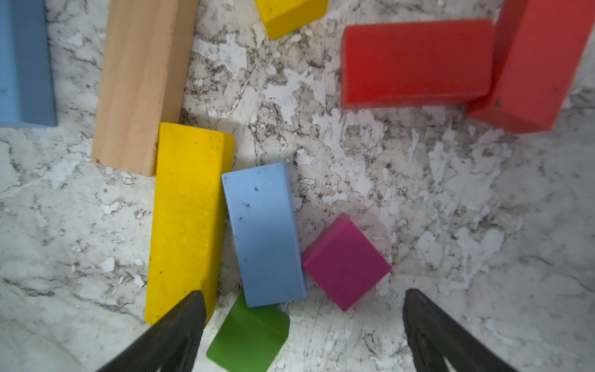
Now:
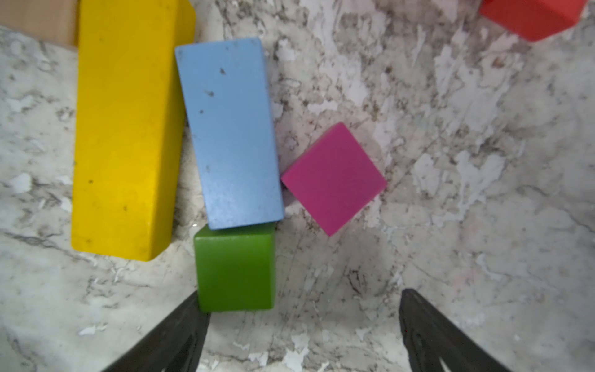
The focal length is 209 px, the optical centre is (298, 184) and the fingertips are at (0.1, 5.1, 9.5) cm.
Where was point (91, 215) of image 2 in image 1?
[161, 297]
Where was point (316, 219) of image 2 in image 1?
[332, 298]
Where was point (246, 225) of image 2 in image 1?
[274, 303]
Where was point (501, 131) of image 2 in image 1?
[497, 209]
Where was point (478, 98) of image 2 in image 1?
[472, 183]
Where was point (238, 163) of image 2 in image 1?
[268, 255]
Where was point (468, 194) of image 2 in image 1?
[471, 265]
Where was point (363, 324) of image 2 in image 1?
out of view
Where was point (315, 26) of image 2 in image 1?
[326, 137]
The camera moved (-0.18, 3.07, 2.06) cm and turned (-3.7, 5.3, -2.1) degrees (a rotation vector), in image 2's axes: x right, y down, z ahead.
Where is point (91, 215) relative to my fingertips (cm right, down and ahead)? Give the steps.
Match in image 1: (161, 297)
Lens distortion: small, but non-square pixels can throw off triangulation
Depth ≈ 7.6 cm
Right of the camera = (x − centre x) × depth ÷ focal length = (91 − 298) × 7.6 ÷ 209 = -7.5 cm
Down from the camera = (y − centre y) × depth ÷ focal length = (215 − 184) × 7.6 ÷ 209 = 1.1 cm
From the fingertips = (right, down, depth) − fingertips = (-7.5, 1.1, 7.6) − (0.1, 5.1, 9.5) = (-7.6, -4.0, -1.9) cm
Between the fingers? no
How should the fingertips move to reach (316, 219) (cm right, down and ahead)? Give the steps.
Match in image 1: (332, 298)
Lens distortion: small, but non-square pixels can throw off triangulation
Depth ≈ 8.0 cm
Right of the camera = (x − centre x) × depth ÷ focal length = (316 − 298) × 8.0 ÷ 209 = 0.7 cm
Down from the camera = (y − centre y) × depth ÷ focal length = (219 − 184) × 8.0 ÷ 209 = 1.3 cm
From the fingertips = (right, down, depth) − fingertips = (0.7, 1.3, 8.0) − (0.1, 5.1, 9.5) = (0.6, -3.8, -1.5) cm
Between the fingers? no
